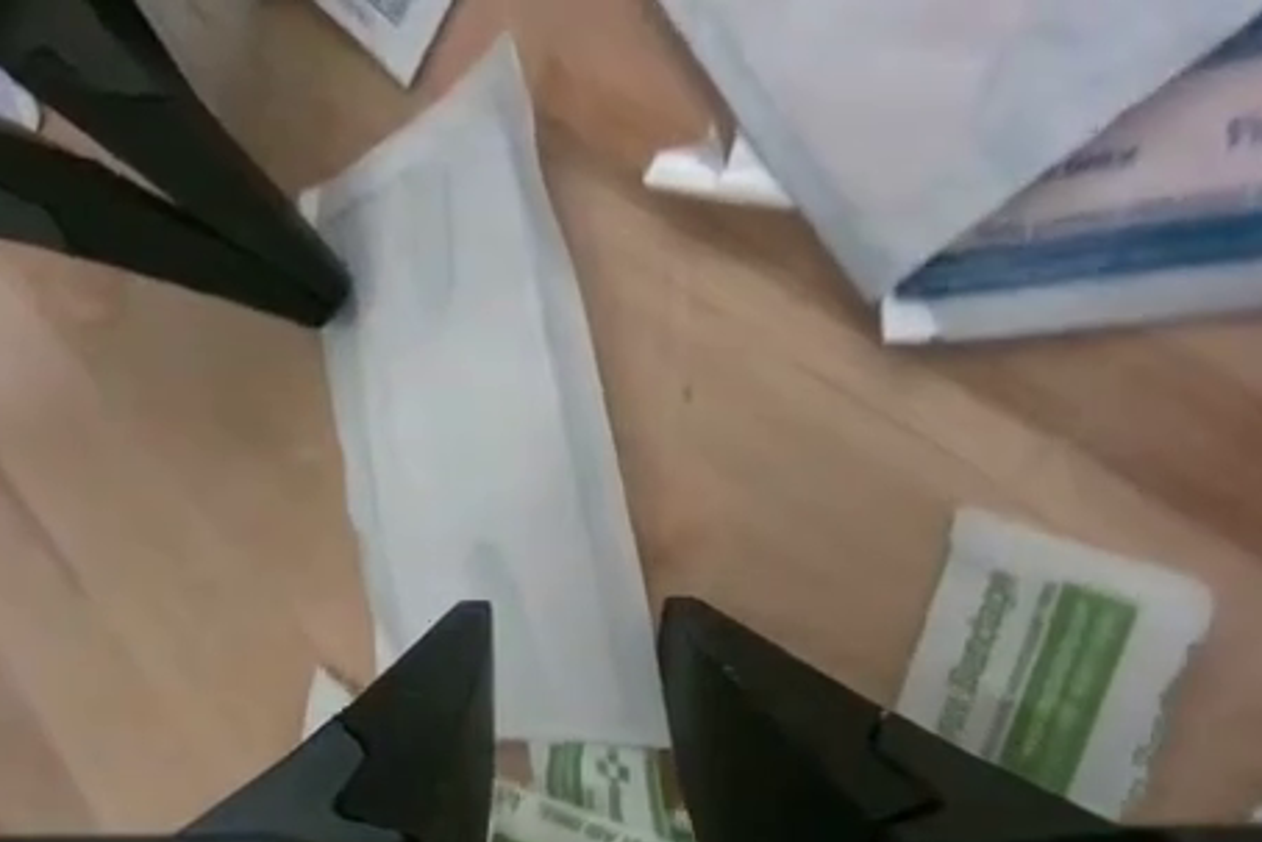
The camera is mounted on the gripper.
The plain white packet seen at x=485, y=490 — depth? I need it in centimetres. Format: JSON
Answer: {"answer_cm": 12.4}
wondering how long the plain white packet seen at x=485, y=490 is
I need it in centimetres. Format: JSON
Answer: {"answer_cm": 8.7}
